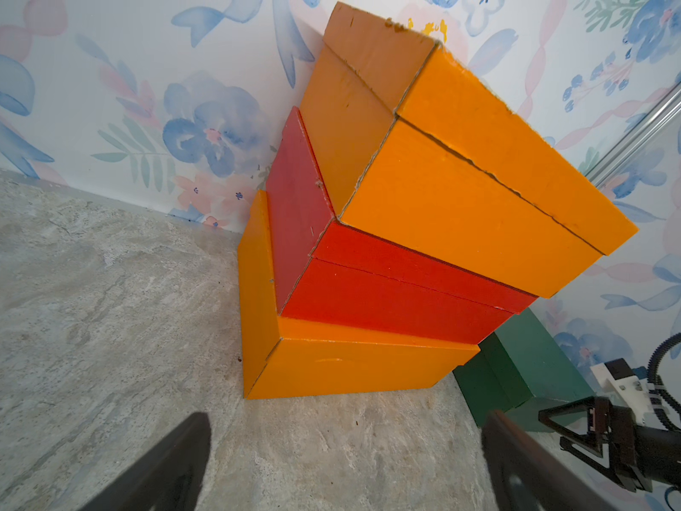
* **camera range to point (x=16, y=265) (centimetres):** 31.1
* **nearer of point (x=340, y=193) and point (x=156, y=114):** point (x=340, y=193)
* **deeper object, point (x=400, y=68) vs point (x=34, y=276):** point (x=34, y=276)
